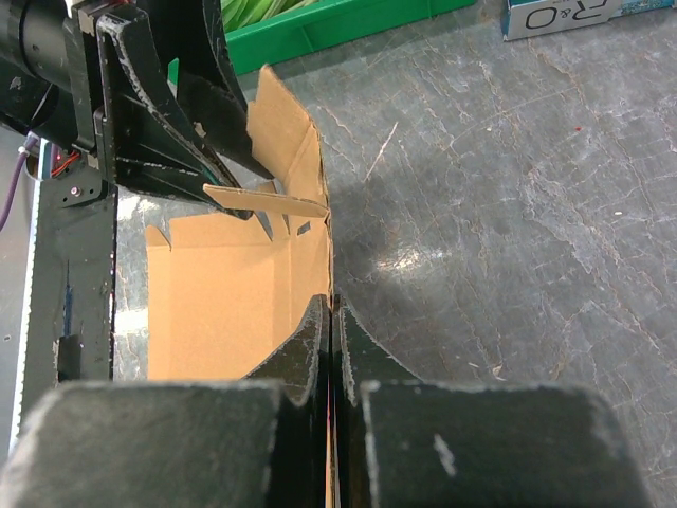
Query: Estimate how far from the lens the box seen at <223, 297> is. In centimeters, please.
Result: 35
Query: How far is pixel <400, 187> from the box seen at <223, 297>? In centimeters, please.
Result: 19
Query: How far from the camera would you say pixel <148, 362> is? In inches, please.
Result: 16
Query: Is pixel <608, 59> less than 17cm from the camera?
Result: Nope
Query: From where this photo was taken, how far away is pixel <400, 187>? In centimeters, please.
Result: 38
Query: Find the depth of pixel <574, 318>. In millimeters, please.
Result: 313
